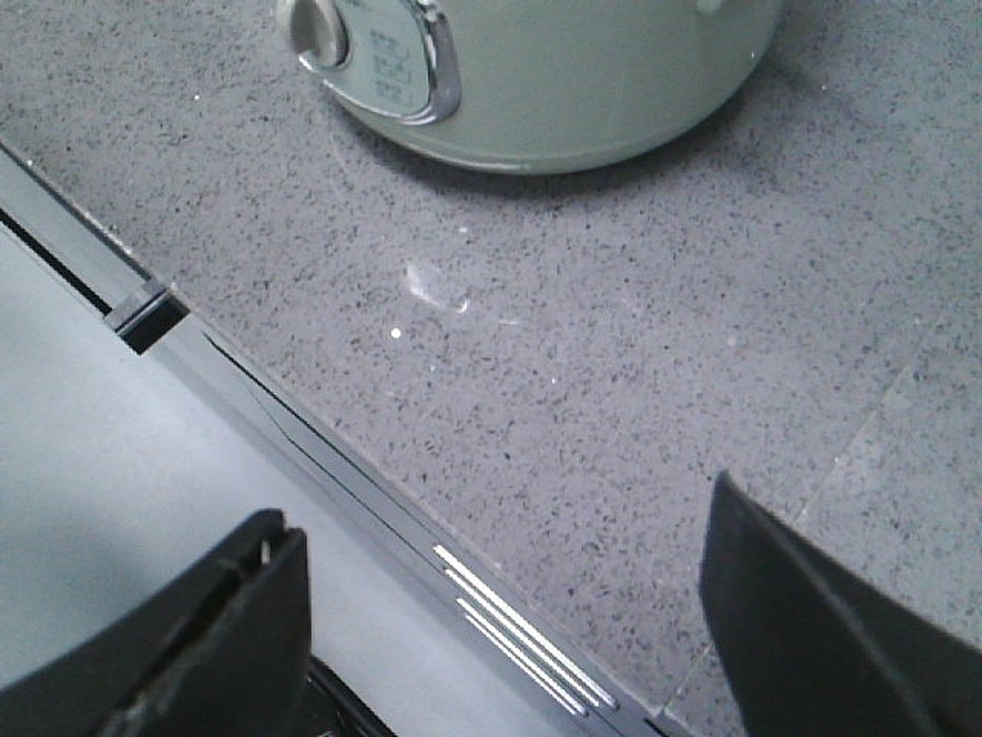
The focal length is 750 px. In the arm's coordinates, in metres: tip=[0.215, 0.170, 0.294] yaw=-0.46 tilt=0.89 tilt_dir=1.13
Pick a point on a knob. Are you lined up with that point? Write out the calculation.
Knob: pixel (312, 23)
Going straight down, the gripper lands at: (524, 696)
Error right in the picture ≈ -0.073 m
Error up in the picture ≈ 0.233 m
Picture right, in the arm's axes = (cos(yaw), sin(yaw)) = (cos(-0.46), sin(-0.46)) = (0.896, -0.444)
Picture up, in the arm's axes = (-sin(yaw), cos(yaw)) = (0.444, 0.896)
Move = error right × picture right + error up × picture up = -0.073 × (0.896, -0.444) + 0.233 × (0.444, 0.896) = (0.038, 0.241) m
Target = tip + move = (0.215, 0.170) + (0.038, 0.241) = (0.253, 0.411) m
Distance to move = √(0.038² + 0.241²) = 0.244 m
Lined up (within 0.02 m)? 0.244 ≥ 0.02, so no
